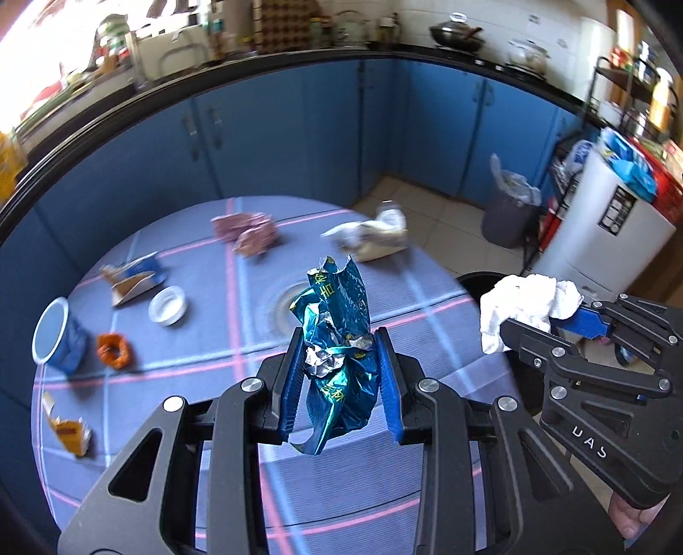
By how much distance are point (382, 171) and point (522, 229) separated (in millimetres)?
838

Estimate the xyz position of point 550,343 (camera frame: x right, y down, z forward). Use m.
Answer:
(0.103, 0.034, 0.096)

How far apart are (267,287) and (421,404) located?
0.672ft

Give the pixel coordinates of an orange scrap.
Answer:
(113, 350)

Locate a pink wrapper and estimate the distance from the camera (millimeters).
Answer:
[250, 233], 269 millimeters

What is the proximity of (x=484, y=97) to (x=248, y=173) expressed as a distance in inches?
42.92

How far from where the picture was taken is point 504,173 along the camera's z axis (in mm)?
1015

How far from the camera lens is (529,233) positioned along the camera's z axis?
39.99 inches

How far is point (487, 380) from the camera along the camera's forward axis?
18.4 centimetres

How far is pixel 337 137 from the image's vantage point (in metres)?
0.909

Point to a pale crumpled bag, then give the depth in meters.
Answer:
(372, 237), 0.240 meters

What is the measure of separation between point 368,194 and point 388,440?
1.353 meters

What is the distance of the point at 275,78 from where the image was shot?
0.531 meters

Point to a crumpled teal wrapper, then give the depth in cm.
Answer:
(337, 337), 10.0 cm

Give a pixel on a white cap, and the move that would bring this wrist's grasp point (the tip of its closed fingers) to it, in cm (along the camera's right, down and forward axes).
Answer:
(169, 305), offset (-17.7, -0.3, 9.9)

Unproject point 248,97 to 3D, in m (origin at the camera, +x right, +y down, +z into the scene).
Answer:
(-0.221, -0.424, 0.500)

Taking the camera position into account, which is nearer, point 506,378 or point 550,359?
point 550,359

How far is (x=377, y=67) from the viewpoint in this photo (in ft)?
2.893

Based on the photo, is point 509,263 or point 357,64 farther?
point 509,263

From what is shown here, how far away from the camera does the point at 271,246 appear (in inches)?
11.21

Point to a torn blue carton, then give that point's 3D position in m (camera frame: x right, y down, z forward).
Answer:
[135,280], at (-0.230, 0.006, 0.229)

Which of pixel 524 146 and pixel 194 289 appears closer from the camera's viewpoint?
pixel 194 289

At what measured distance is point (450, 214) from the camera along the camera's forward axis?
51.05 inches
